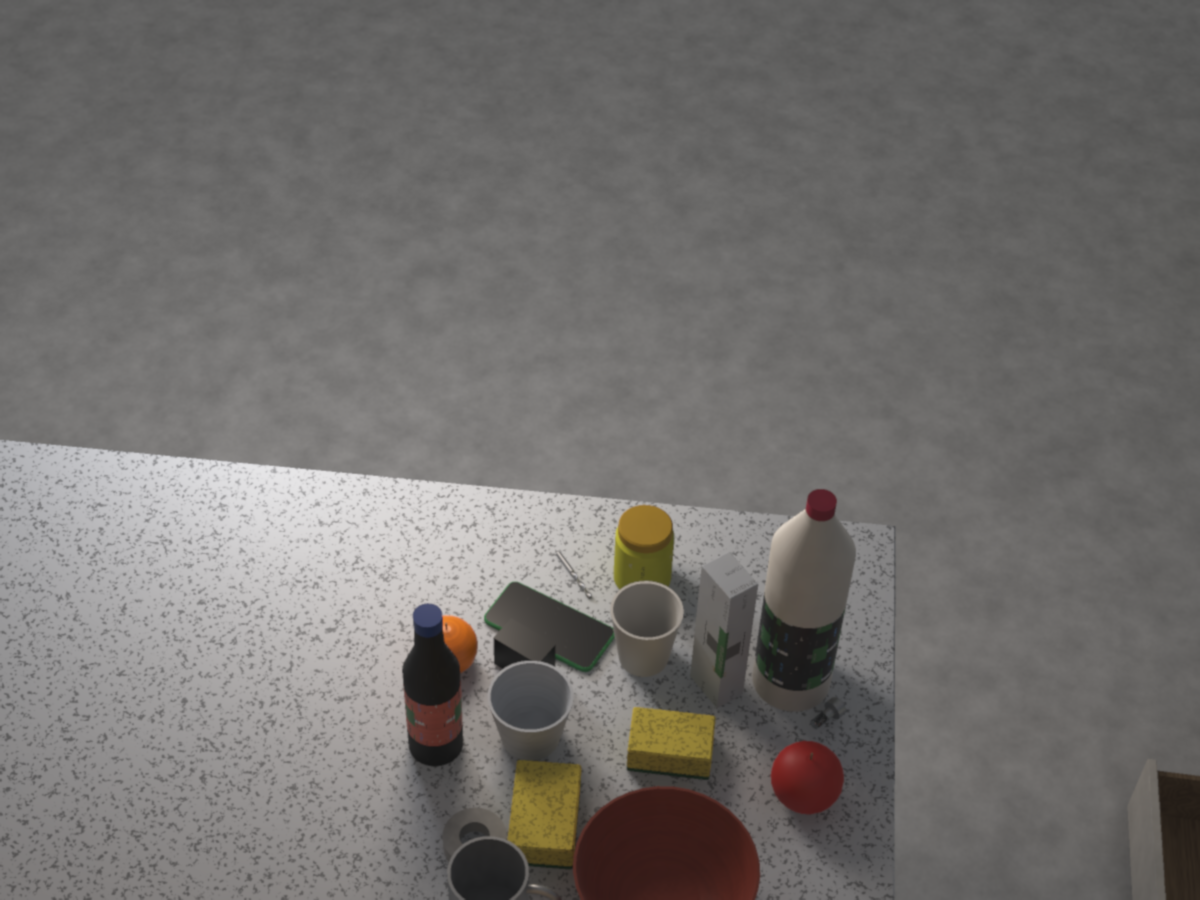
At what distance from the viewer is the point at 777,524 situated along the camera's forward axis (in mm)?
2341

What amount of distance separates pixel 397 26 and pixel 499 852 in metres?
2.45

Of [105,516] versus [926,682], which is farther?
[926,682]

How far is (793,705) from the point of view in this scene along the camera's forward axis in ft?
7.07

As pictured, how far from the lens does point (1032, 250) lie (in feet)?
11.85

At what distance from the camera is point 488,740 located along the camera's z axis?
6.977 feet

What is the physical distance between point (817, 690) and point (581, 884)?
1.189 ft

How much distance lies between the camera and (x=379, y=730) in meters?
2.13

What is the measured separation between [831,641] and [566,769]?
313 mm

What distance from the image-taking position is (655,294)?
3507mm

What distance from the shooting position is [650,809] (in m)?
2.02

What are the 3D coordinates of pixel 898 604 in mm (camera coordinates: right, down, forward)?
(468, 242, 3055)

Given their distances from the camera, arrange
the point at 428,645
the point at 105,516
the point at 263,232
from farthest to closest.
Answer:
1. the point at 263,232
2. the point at 105,516
3. the point at 428,645

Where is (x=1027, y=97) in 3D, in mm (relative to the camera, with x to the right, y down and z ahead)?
(858, -708, 3916)

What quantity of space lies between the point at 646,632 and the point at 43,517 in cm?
73.3

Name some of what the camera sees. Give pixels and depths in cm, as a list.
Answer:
- bottle (803, 606): 202.0 cm
- bolt (829, 712): 214.2 cm

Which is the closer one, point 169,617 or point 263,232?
point 169,617

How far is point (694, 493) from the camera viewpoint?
10.485 feet
